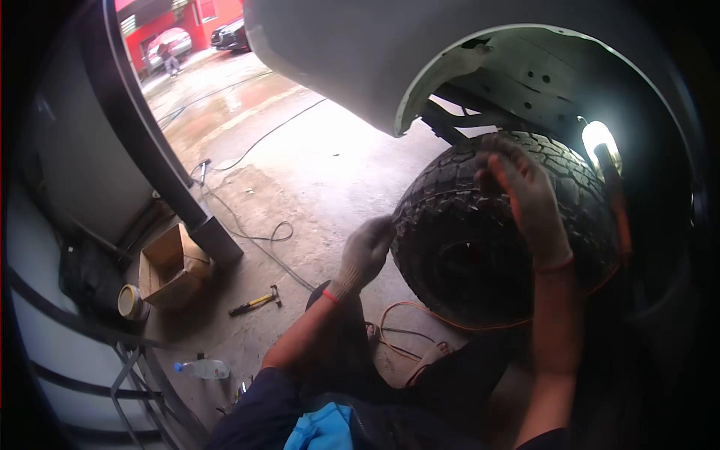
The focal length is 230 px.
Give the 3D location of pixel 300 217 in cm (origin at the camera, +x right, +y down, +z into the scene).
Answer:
(-31.5, -9.3, 125.5)

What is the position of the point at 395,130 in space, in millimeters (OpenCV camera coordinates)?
(96, -265, 535)

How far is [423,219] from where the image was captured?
0.528m

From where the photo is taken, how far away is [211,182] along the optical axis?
1430 mm

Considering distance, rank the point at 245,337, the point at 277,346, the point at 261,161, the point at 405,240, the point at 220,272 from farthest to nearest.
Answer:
the point at 261,161, the point at 220,272, the point at 245,337, the point at 405,240, the point at 277,346

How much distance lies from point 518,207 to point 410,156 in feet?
4.474

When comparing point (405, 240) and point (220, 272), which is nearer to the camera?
point (405, 240)

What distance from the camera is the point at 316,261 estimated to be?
1104 millimetres

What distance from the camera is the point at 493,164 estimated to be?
22.8 centimetres

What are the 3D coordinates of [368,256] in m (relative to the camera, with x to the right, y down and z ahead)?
(0.019, 0.038, 0.391)

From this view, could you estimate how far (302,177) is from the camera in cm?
139.7

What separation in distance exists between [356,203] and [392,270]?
0.446m

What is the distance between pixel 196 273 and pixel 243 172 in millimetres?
894

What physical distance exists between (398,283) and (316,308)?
68.7 cm

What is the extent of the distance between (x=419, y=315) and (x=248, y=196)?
1.233 metres

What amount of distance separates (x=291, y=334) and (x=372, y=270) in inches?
7.24

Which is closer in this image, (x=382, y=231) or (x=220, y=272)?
(x=382, y=231)

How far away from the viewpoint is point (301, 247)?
3.799 feet

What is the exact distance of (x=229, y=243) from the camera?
3.289ft

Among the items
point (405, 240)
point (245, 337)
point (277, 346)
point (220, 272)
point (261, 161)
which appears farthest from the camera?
point (261, 161)

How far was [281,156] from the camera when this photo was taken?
152.5 cm

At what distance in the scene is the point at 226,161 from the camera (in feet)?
5.042
